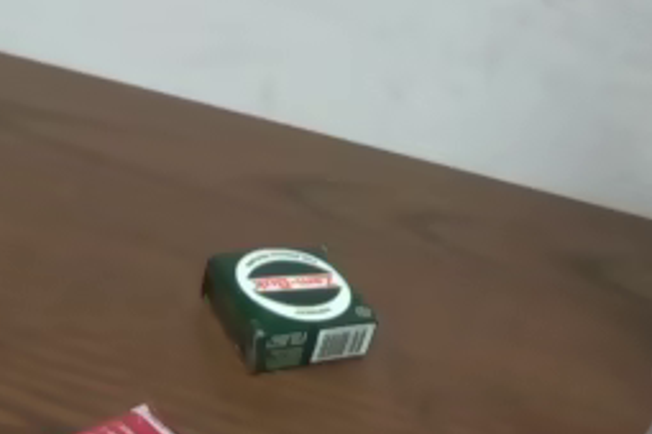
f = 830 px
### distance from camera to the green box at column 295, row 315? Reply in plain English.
Along the camera's viewing axis, the green box at column 295, row 315 is 37.3 cm out.

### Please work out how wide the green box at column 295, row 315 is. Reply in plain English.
For the green box at column 295, row 315, the width is 6.7 cm.

